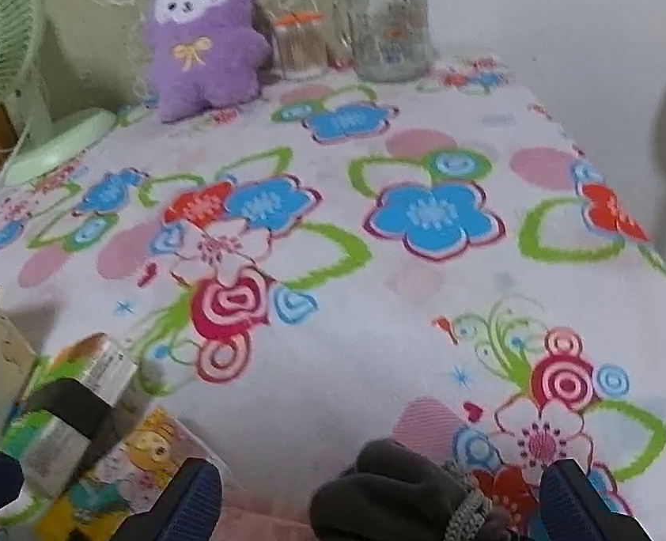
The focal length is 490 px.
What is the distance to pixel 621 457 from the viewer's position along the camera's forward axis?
0.149 metres

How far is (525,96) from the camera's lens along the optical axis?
427mm

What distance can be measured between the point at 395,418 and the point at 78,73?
69.1cm

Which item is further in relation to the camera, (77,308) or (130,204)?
(130,204)

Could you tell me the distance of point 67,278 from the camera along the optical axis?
310 millimetres

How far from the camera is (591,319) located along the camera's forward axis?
203 mm

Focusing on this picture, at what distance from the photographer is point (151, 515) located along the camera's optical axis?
8.7cm

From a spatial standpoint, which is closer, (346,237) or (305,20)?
(346,237)

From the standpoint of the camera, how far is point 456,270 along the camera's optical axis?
24.3cm

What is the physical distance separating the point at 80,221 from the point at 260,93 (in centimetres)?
25.6

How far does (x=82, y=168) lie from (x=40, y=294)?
0.772ft

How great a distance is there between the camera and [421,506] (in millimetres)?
114

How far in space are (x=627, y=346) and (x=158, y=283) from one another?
0.254 meters

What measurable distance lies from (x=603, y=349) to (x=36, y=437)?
9.37 inches

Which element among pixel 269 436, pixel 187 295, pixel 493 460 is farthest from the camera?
pixel 187 295

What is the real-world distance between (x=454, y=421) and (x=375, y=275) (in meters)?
0.095

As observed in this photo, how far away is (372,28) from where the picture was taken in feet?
1.510

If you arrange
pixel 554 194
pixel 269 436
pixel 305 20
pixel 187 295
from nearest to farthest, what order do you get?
pixel 269 436, pixel 187 295, pixel 554 194, pixel 305 20

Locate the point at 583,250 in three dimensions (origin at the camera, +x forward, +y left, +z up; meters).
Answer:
(0.242, -0.136, 0.014)

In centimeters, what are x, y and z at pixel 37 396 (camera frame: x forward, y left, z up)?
(17.7, 12.8, -4.9)

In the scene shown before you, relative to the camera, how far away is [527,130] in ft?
1.201

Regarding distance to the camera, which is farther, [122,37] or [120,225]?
[122,37]

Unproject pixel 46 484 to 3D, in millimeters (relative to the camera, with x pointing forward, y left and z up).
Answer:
(149, 112, -76)
